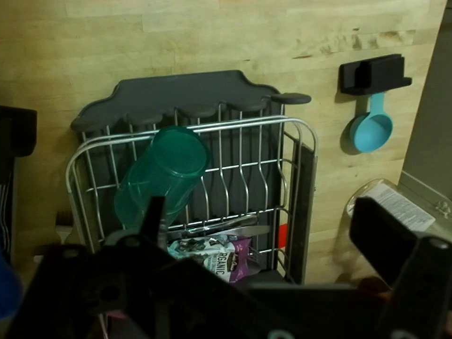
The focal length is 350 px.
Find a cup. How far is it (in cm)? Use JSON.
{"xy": [166, 174], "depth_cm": 36.0}
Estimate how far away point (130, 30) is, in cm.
45.1
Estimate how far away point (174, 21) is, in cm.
45.8
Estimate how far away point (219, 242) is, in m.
0.531
